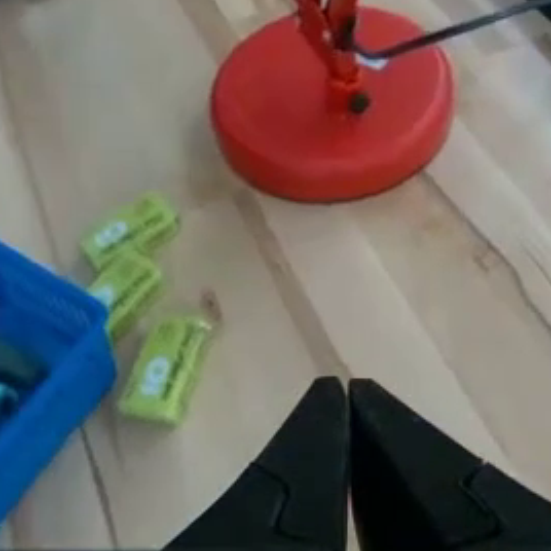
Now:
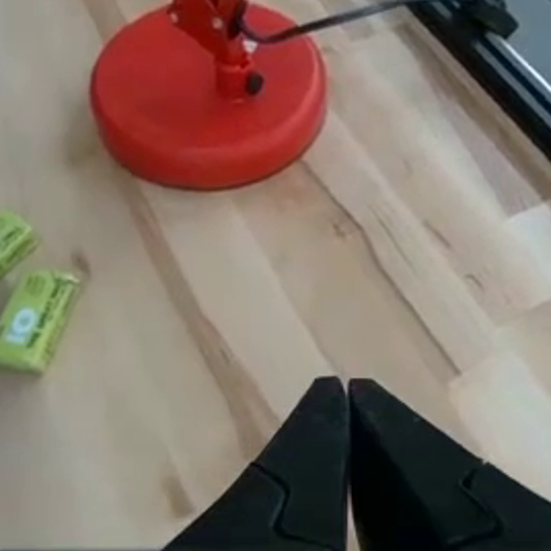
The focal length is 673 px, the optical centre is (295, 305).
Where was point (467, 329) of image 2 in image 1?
out of view
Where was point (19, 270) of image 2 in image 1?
[150, 316]
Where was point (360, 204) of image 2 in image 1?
[505, 235]
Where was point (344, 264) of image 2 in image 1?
[490, 302]
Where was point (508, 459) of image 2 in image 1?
out of view
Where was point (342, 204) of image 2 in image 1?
[484, 235]
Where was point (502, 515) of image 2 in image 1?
on the gripper
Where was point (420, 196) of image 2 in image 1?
out of view
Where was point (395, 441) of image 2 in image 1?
on the gripper
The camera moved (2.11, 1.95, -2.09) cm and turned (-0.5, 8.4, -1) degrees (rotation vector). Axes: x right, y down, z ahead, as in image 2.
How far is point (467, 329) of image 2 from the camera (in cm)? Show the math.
Same point in image 1: out of view, so can't triangulate
Depth by eye ~ 35.0 cm
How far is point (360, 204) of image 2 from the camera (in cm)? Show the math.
Same point in image 1: (505, 235)
Lens distortion: small
Corrected for the turn = (505, 235) rotated by (0.5, -8.4, 1) degrees = (402, 234)
Disparity in x = 402 - 360 = 42 px
Pixels from centre = 402 - 295 = 107 px
Depth = (focal length * move right - pixels from centre * move ahead) / disparity = (673 * 2.11 - 107 * (-2.09)) / 42 = (1420.03 - (-223.63)) / 42 = 1643.66 / 42 = 39.1 cm
